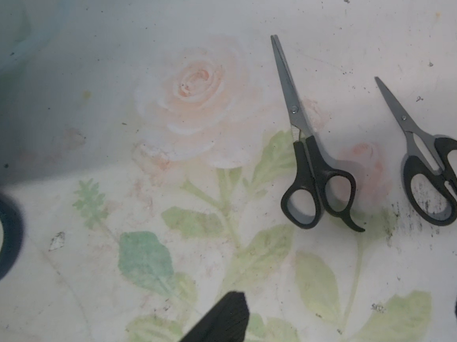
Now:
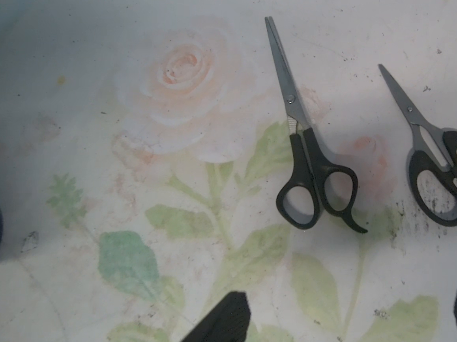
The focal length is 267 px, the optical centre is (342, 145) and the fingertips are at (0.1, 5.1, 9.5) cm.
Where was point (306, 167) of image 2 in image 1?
[308, 171]
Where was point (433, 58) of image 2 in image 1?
[425, 70]
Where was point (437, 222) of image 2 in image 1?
[430, 221]
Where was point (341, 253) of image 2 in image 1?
[340, 250]
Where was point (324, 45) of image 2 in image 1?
[324, 60]
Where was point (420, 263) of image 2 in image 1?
[414, 260]
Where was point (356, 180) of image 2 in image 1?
[354, 183]
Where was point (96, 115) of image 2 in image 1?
[117, 126]
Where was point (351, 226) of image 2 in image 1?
[349, 226]
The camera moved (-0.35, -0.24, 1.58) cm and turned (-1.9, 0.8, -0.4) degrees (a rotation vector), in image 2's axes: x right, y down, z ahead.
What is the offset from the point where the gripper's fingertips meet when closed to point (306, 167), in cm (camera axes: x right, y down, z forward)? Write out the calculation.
In image 1: (308, 171)
Lens distortion: small
Without the rotation = (308, 171) rotated by (1.9, -0.8, 0.4) degrees = (304, 162)
Parallax in y = 162 − 167 = -5 px, too small to triangulate
Estimated depth ≈ 18.1 cm
Right of the camera ≈ -2.5 cm
Down from the camera ≈ 1.3 cm
Offset = (right, down, depth) − fingertips = (-2.5, 1.3, 18.1) − (0.1, 5.1, 9.5) = (-2.6, -3.8, 8.6) cm
Between the fingers? no
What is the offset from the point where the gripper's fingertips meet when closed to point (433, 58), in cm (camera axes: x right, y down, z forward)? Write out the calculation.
In image 1: (425, 70)
Lens distortion: small
Without the rotation = (425, 70) rotated by (1.9, -0.8, 0.4) degrees = (422, 61)
Parallax in x = 422 − 433 = -11 px
Pixels from centre = 422 − 342 = 80 px
Depth = (focal length × move right − pixels from centre × move ahead) ÷ parallax = (267 × (-0.35) − 80 × 1.58) ÷ (-11) = (-93.45 − 126.4) ÷ (-11) = -219.85 ÷ (-11) = 20.0 cm
Right of the camera ≈ 6.8 cm
Down from the camera ≈ -6.1 cm
Offset = (right, down, depth) − fingertips = (6.8, -6.1, 20.0) − (0.1, 5.1, 9.5) = (6.7, -11.2, 10.5) cm
Between the fingers? no
